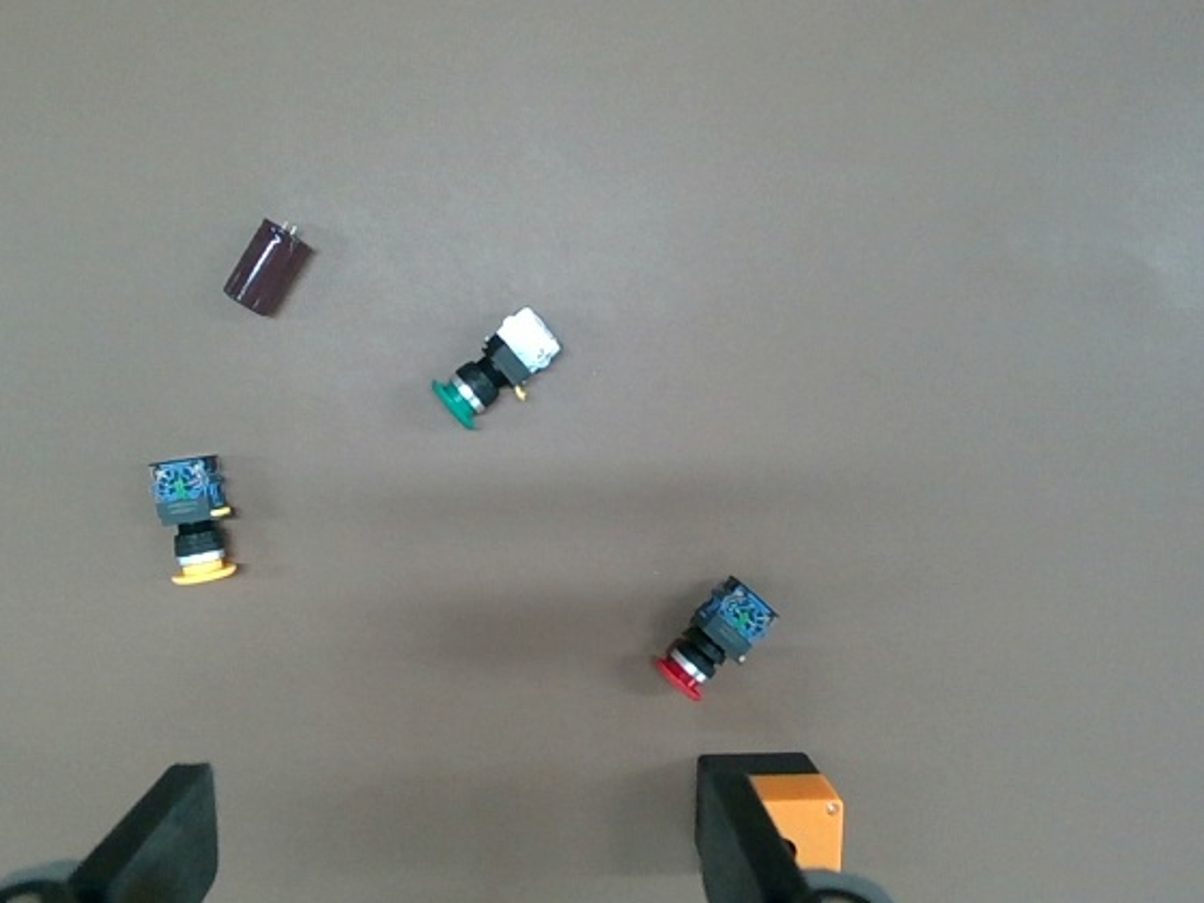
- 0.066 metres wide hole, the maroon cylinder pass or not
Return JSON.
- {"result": true}
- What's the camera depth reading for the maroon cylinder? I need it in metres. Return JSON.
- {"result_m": 0.491}
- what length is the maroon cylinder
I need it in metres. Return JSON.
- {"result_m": 0.054}
